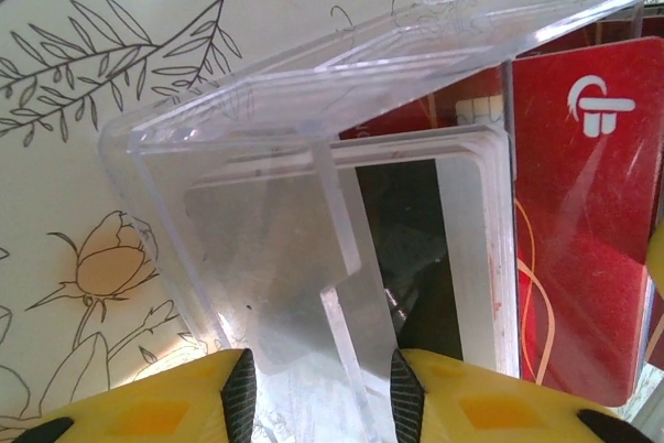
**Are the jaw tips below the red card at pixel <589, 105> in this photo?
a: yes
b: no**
a

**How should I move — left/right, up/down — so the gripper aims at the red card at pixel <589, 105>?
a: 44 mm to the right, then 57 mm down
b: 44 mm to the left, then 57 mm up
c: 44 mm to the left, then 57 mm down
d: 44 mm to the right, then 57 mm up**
d

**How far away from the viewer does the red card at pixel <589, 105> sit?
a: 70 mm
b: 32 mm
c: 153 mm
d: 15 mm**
a

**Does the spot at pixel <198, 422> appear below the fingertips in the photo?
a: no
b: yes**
b

